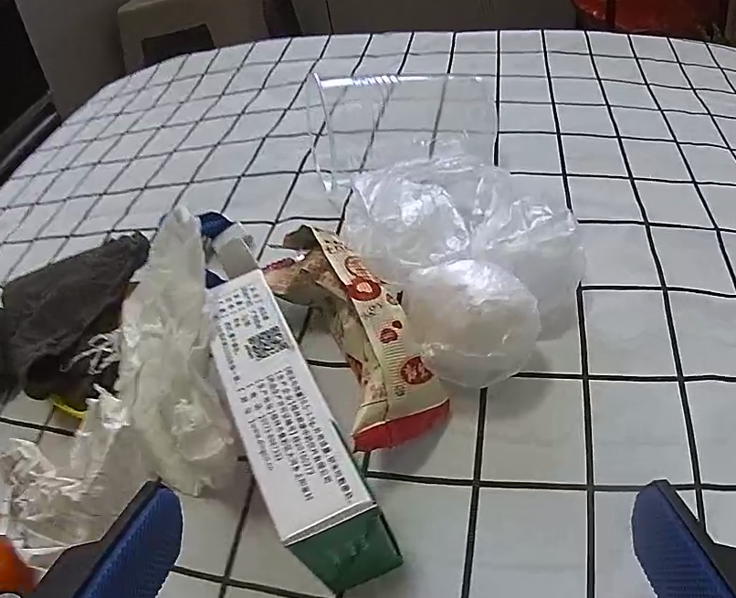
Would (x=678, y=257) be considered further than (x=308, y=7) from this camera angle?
No

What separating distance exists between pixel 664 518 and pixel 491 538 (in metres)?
0.085

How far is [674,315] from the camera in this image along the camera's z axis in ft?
0.703

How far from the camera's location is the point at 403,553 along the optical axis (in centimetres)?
16.5

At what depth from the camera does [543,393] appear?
0.200m

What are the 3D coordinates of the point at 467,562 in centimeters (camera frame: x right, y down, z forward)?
(3.0, 8.2, 16.0)

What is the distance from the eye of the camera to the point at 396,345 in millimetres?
179

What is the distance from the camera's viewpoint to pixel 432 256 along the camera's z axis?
0.211 m

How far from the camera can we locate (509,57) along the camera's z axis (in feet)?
1.396

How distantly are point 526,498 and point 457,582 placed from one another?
0.122 ft

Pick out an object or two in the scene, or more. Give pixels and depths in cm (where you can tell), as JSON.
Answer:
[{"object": "clear cup", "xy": [404, 116]}, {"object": "table", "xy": [723, 452], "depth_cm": 16.6}, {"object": "printed wrapper", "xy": [375, 335], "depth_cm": 18.0}, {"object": "dark cloth", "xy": [56, 316], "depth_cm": 22.3}]

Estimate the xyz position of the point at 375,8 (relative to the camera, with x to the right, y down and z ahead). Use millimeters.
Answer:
(7, -628, 1099)

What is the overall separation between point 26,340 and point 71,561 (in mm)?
173

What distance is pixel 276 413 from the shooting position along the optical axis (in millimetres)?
150

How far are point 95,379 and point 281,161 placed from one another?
18.9cm

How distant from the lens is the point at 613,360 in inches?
8.04

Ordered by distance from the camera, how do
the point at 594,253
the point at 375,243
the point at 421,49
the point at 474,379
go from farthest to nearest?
the point at 421,49, the point at 594,253, the point at 375,243, the point at 474,379
